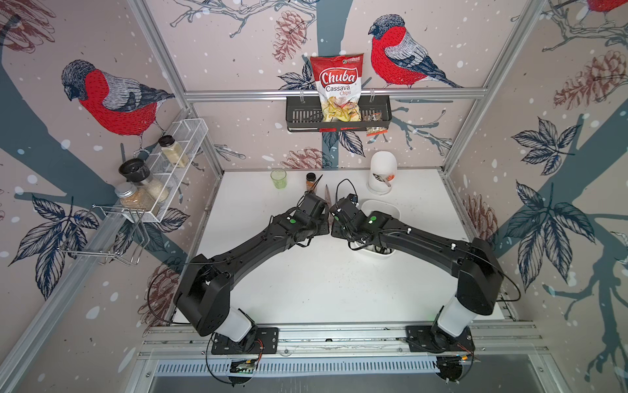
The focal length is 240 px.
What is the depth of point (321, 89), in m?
0.85
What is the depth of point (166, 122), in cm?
89.9
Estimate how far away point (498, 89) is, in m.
0.91
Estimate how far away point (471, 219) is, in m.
1.08
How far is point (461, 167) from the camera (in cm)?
118.5
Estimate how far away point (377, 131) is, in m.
0.92
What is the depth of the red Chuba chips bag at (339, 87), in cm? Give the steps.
Edge pixels: (317, 87), (361, 87)
Physical span ≈ 15.6 cm
Span in the image = 361 − 317 = 44 px
Depth = focal length × physical span / span in the image = 240 × 15.6 / 44 = 85.1 cm
